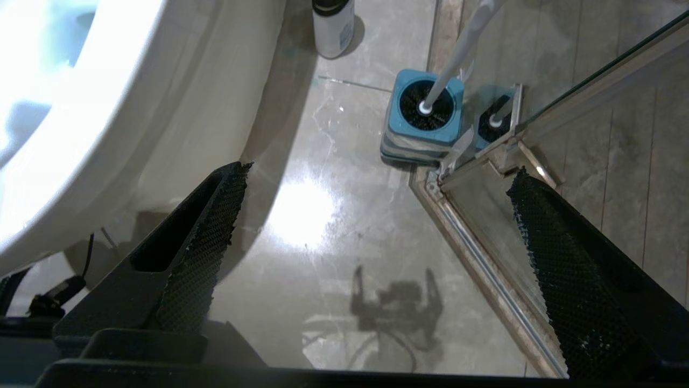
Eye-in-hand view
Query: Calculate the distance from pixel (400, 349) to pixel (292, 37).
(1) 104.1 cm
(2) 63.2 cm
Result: (2) 63.2 cm
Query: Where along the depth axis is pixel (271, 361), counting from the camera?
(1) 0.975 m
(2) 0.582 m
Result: (2) 0.582 m
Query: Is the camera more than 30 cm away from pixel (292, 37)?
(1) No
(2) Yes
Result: (2) Yes
